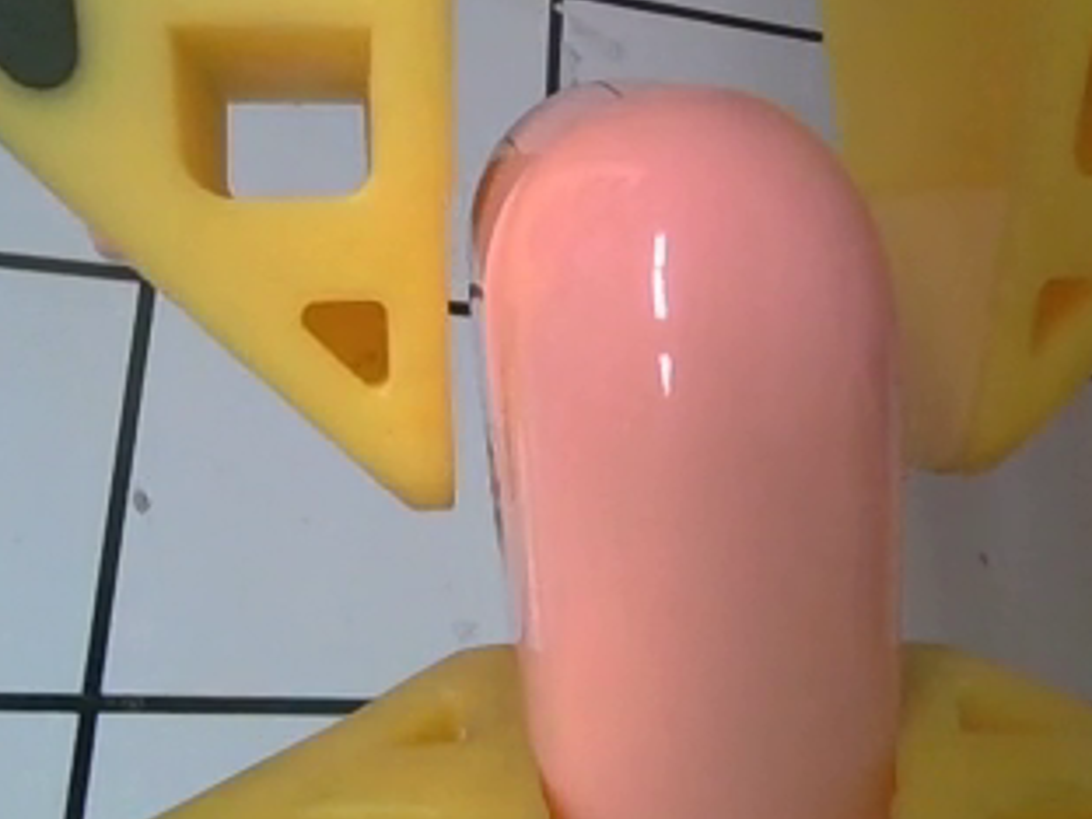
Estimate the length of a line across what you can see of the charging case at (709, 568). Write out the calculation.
True size ≈ 2.1 cm
Endpoints: (512, 582), (896, 556)
Size in the image = √((896 - 512)² + (582 - 556)²) = 385 px
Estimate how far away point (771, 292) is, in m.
0.07
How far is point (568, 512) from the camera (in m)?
0.07
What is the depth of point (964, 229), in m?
0.10
